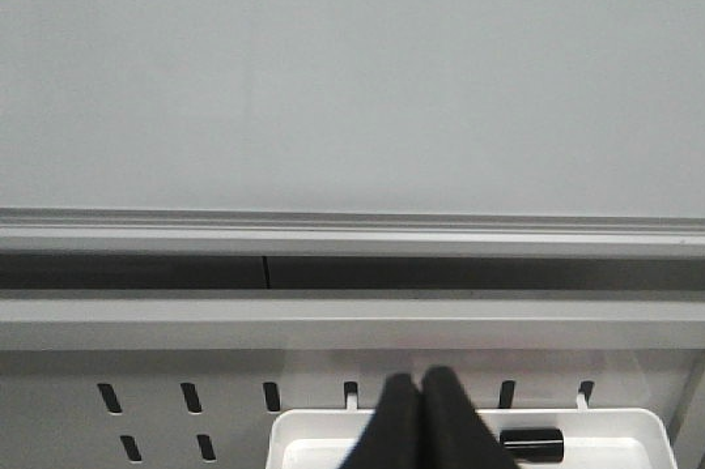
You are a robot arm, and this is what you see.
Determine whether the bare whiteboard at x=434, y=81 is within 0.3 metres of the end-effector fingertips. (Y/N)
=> Y.
